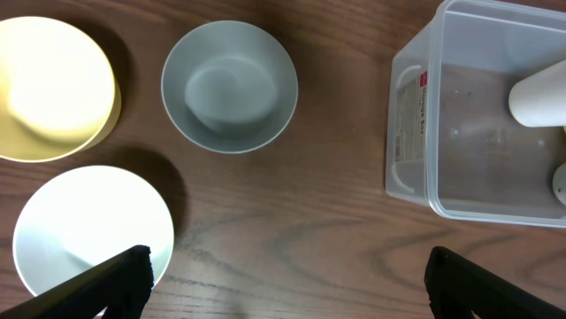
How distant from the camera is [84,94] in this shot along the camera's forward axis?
0.276m

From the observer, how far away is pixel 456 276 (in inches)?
3.05

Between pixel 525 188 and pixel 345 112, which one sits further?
pixel 525 188

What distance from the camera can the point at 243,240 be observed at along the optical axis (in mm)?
293

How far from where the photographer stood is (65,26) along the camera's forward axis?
23.5 centimetres

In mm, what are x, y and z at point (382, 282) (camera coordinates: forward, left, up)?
(314, -107, -134)

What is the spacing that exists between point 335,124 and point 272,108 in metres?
0.072

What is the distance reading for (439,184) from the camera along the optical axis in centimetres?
33.0

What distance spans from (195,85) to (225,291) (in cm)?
21.0

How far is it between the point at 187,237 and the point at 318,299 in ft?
0.498

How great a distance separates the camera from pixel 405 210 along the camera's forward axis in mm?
323

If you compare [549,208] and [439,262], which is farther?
[549,208]

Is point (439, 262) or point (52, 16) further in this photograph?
point (52, 16)

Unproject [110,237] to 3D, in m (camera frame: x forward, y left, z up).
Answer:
(0.273, 0.167, -0.074)

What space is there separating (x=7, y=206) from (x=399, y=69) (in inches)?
15.89

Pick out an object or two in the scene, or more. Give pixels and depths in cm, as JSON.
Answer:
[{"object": "yellow bowl", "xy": [49, 89], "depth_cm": 27.1}, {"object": "container", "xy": [416, 115], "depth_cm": 25.1}, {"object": "small grey bowl", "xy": [229, 86], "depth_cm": 29.8}, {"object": "table", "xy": [287, 275], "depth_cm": 29.8}, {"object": "white bowl", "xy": [88, 225], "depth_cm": 27.0}]

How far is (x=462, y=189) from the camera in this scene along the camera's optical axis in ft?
1.098

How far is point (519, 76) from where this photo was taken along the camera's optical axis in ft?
1.079
